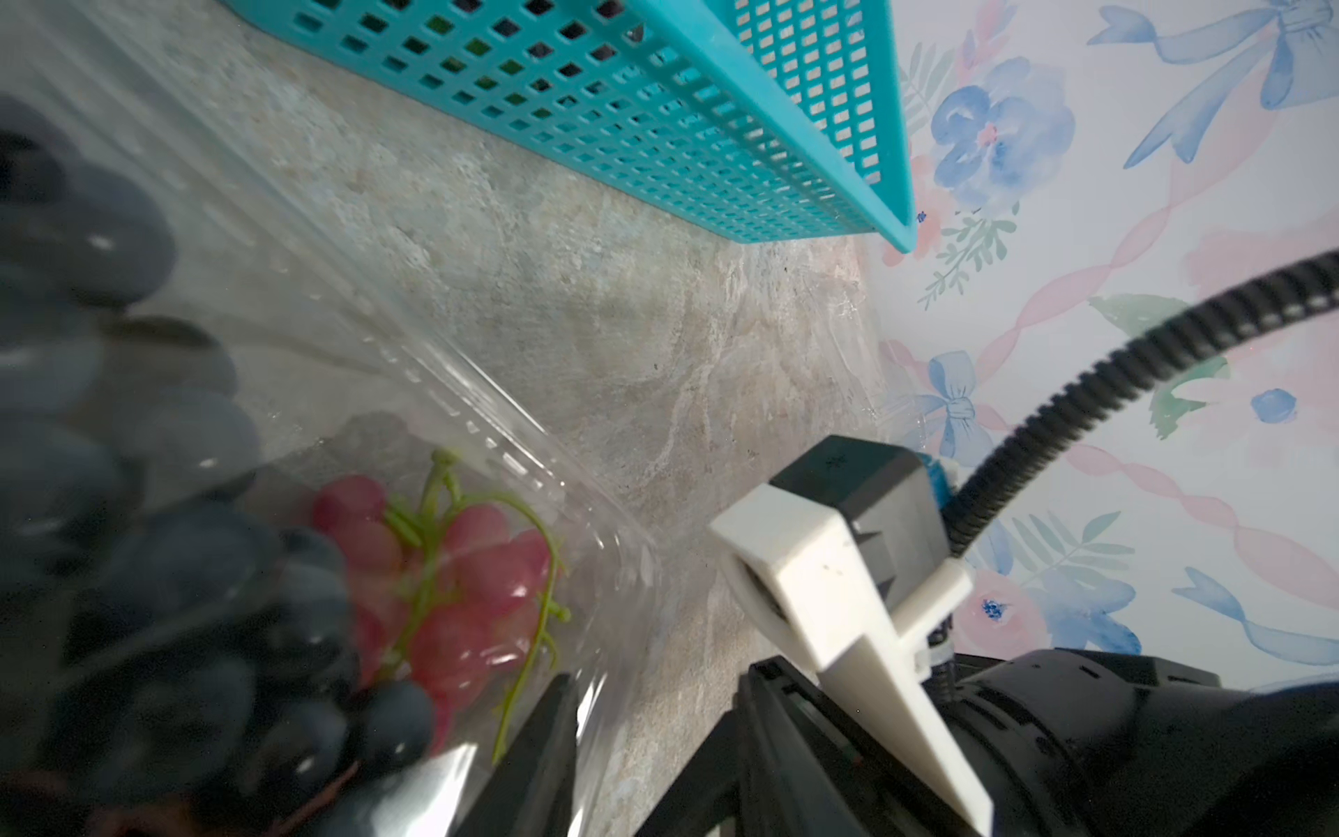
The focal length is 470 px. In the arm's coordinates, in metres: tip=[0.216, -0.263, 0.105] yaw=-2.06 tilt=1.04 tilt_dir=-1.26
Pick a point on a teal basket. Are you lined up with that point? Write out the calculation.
Teal basket: at (802, 155)
Going straight down, the gripper lands at: (444, 630)
Gap right in the image ≈ 0.055 m
Gap up in the image ≈ 0.142 m
Image right, in the arm's axes = (cos(yaw), sin(yaw)) = (cos(-2.06), sin(-2.06)) = (-0.470, -0.883)
Image up, in the arm's axes = (-sin(yaw), cos(yaw)) = (0.883, -0.470)
Move = gap right × image right + gap up × image up = 0.055 × (-0.470, -0.883) + 0.142 × (0.883, -0.470) = (0.100, -0.115) m
Goal = tip + move = (0.216, -0.263) + (0.100, -0.115) = (0.316, -0.378) m
Distance to move = √(0.100² + (-0.115)²) = 0.152 m
Lined up (within 0.02 m)? 0.152 ≥ 0.02, so no
